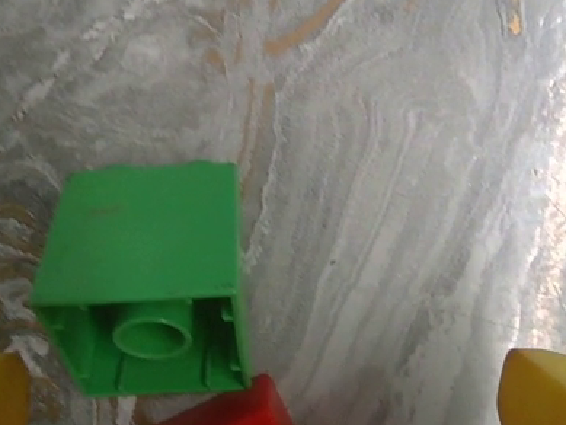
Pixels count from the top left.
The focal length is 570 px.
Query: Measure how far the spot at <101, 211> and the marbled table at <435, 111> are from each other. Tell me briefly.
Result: The distance from the spot at <101, 211> to the marbled table at <435, 111> is 0.068 m.
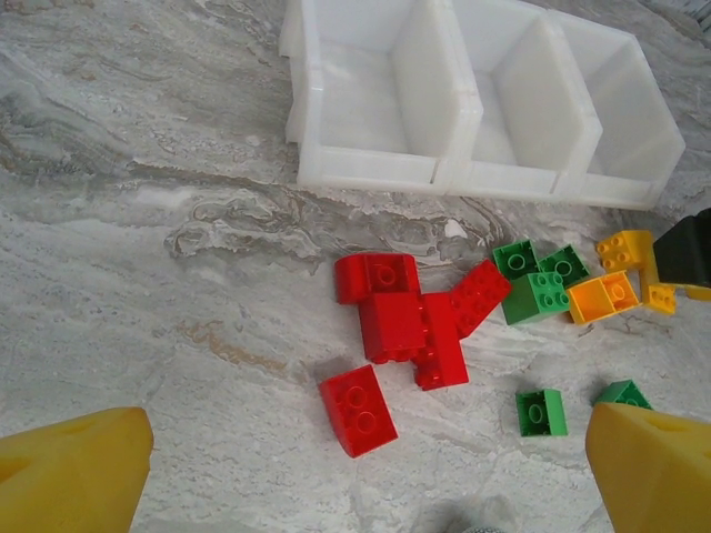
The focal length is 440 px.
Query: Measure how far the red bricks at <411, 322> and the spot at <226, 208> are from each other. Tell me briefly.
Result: The distance from the red bricks at <411, 322> to the spot at <226, 208> is 0.152 m.
